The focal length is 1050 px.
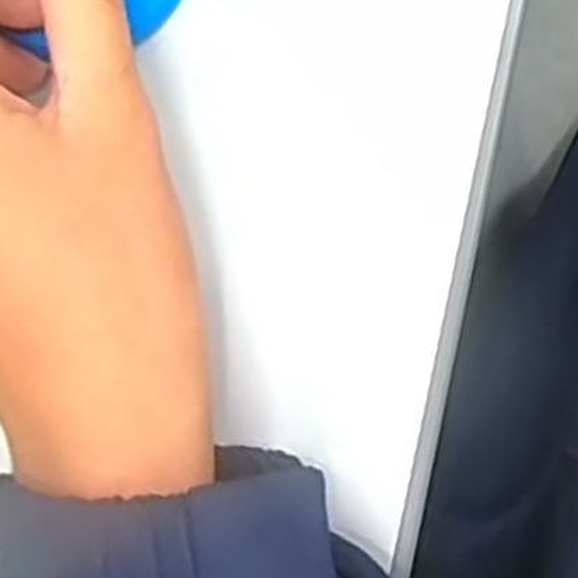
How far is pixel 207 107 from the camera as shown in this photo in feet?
0.91

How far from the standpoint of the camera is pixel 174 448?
0.22m

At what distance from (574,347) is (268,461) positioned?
0.598 ft

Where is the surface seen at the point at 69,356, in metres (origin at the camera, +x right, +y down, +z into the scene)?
(-0.043, 0.013, 0.215)

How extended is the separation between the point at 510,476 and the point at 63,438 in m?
0.20

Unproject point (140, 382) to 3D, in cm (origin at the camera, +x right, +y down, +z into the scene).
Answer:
(-2.9, 1.8, 21.8)

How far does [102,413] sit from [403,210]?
0.354ft

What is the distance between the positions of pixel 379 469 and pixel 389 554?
0.02 metres

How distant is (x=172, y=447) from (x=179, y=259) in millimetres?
38

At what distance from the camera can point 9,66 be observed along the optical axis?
0.26m

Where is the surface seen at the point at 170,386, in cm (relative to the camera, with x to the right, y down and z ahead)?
(-2.4, 2.0, 22.2)

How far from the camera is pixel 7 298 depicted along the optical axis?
0.704 feet

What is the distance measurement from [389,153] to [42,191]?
108 millimetres

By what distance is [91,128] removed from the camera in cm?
22.1

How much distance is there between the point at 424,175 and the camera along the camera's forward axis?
288 mm

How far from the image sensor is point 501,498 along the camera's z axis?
0.37m

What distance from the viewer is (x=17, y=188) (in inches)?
8.30

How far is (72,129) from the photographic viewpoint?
0.22 metres
